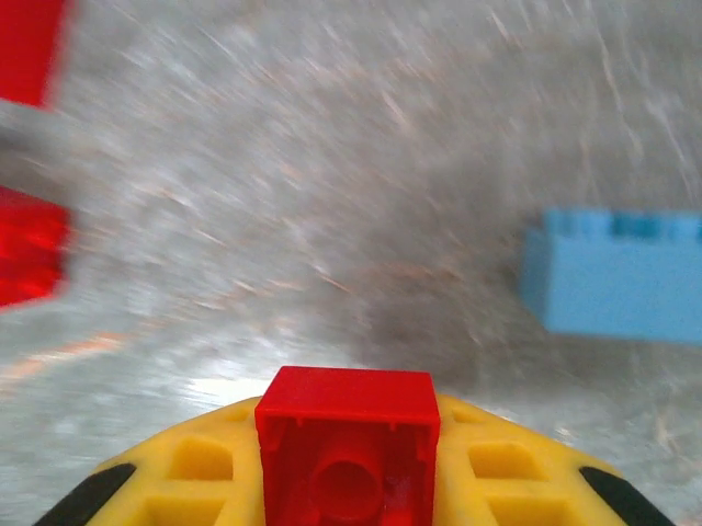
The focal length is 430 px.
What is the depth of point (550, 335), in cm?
11.5
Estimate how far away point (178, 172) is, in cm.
13.0
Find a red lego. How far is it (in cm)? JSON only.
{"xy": [347, 422], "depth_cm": 7.6}
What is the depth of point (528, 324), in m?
0.116
